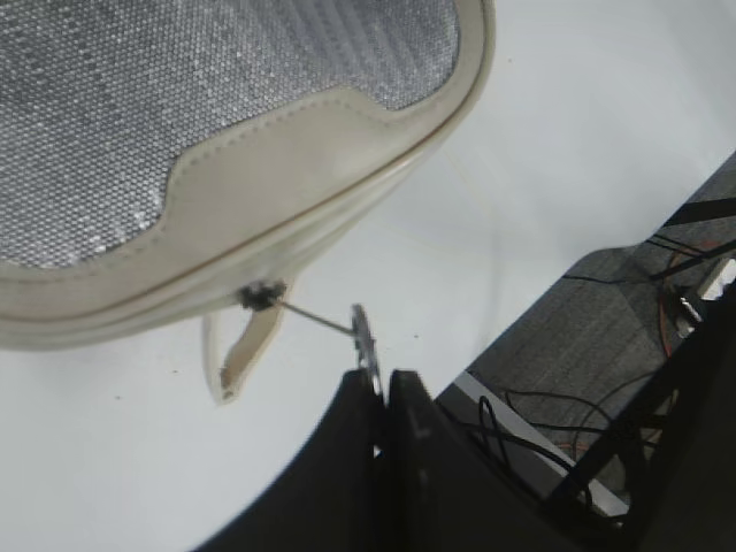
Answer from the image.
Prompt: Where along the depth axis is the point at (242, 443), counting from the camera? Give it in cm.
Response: 29.3

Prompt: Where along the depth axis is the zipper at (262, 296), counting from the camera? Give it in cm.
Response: 28.9

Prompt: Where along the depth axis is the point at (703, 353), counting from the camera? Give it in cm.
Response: 40.6

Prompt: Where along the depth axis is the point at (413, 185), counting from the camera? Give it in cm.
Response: 32.9

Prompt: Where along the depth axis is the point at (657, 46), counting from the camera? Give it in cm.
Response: 40.3

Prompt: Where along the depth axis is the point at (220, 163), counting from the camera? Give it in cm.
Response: 26.9

